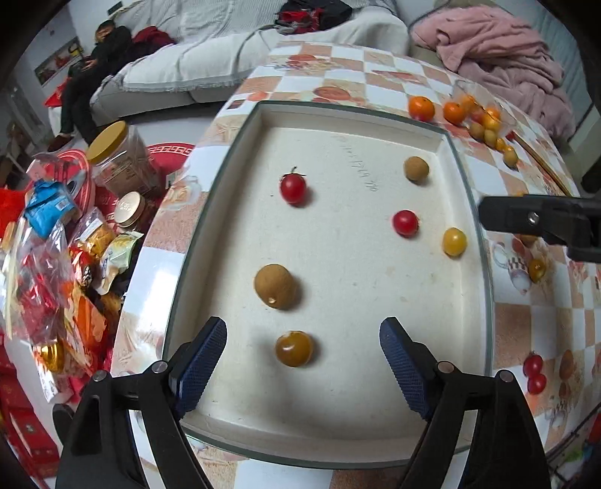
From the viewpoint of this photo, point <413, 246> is 6.7 inches away.
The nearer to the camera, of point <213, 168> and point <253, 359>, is point <253, 359>.
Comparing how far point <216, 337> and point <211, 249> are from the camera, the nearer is point <216, 337>.
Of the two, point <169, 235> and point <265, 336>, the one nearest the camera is point <265, 336>.
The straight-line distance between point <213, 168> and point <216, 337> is 6.9 inches.
